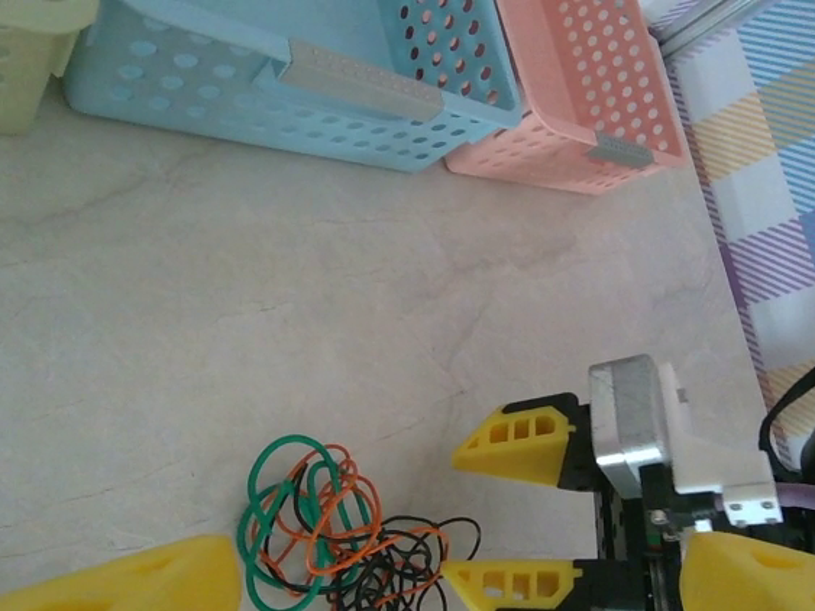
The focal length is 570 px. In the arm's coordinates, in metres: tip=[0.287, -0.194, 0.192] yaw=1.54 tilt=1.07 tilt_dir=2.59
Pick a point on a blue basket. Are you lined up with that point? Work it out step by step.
Blue basket: pixel (381, 83)
Where the gripper would land, going straight down: (146, 580)
Gap right in the picture ≈ 0.028 m
Gap up in the picture ≈ 0.194 m
Picture right, in the arm's axes = (cos(yaw), sin(yaw)) = (cos(1.54), sin(1.54)) = (0.031, 1.000)
Picture up, in the arm's axes = (-sin(yaw), cos(yaw)) = (-1.000, 0.031)
Move = gap right * picture right + gap up * picture up = 0.028 * (0.031, 1.000) + 0.194 * (-1.000, 0.031) = (-0.193, 0.034) m
Goal = tip + move = (0.287, -0.194) + (-0.193, 0.034) = (0.094, -0.160) m
Distance to move = sqrt((-0.193)^2 + 0.034^2) = 0.196 m
Lined up (within 0.02 m)? 0.196 >= 0.02, so no
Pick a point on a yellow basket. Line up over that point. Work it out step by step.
Yellow basket: pixel (39, 29)
Where the gripper would land, going straight down: (146, 580)
Gap right in the picture ≈ -0.079 m
Gap up in the picture ≈ 0.140 m
Picture right, in the arm's axes = (cos(yaw), sin(yaw)) = (cos(1.54), sin(1.54)) = (0.031, 1.000)
Picture up, in the arm's axes = (-sin(yaw), cos(yaw)) = (-1.000, 0.031)
Move = gap right * picture right + gap up * picture up = -0.079 * (0.031, 1.000) + 0.140 * (-1.000, 0.031) = (-0.142, -0.075) m
Goal = tip + move = (0.287, -0.194) + (-0.142, -0.075) = (0.145, -0.269) m
Distance to move = sqrt((-0.142)^2 + (-0.075)^2) = 0.161 m
Already lined up (within 0.02 m)? 0.161 >= 0.02, so no
